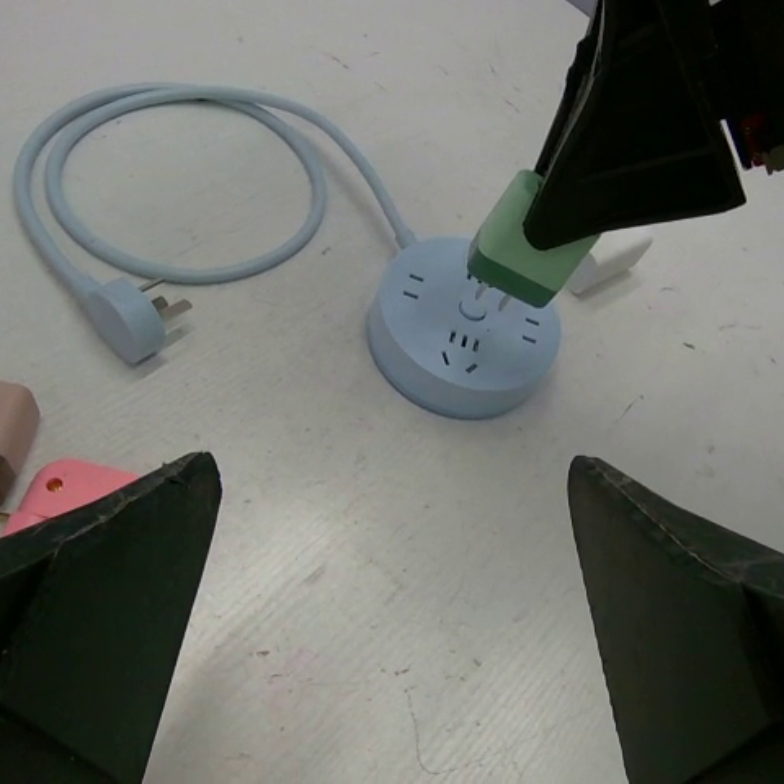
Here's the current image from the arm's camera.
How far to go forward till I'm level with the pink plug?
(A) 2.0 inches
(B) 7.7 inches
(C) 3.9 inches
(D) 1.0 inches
(A)
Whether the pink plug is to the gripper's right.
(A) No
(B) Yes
(A)
